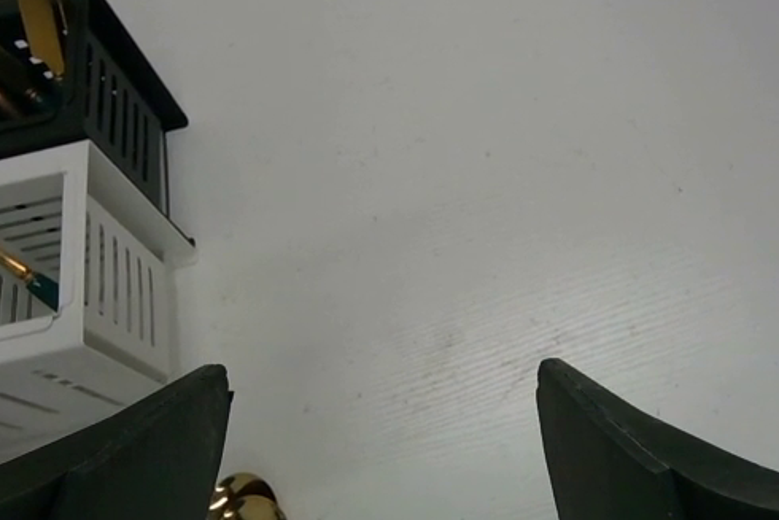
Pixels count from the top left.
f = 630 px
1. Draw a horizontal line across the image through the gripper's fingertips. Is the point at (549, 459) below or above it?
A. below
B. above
A
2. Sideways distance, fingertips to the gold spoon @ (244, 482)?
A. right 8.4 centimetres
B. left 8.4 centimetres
B
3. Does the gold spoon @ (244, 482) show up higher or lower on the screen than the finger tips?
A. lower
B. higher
A
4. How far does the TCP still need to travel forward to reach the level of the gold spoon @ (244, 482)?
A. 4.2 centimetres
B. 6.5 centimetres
B
